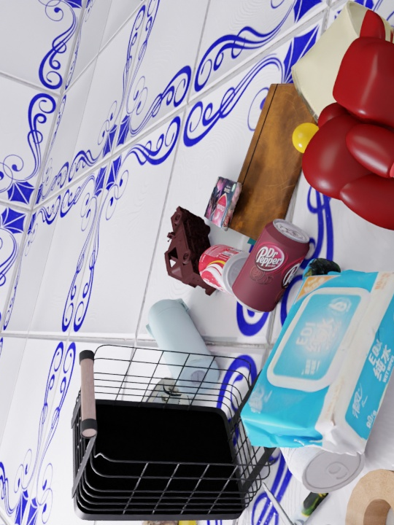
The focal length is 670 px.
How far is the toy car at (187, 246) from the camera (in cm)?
108.5
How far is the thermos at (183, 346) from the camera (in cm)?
103.7
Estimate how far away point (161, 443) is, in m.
0.73
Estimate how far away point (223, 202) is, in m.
1.05
